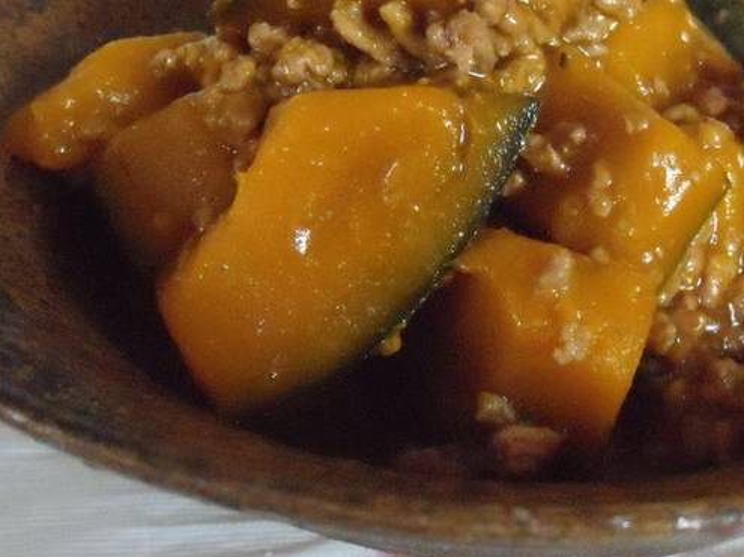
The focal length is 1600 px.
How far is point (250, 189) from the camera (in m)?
0.190
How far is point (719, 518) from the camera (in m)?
0.162
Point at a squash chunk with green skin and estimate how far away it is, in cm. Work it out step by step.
Position in the image: (335, 233)
Edge pixels: (191, 371), (510, 95)
Span in pixels = sqrt((510 - 191)**2 + (371 - 95)**2) = 422 px
True span ~ 5.0 cm
Depth = focal length * true span / span in pixels = 1600 * 5.0 / 422 = 19.0 cm
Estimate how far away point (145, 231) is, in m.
0.210
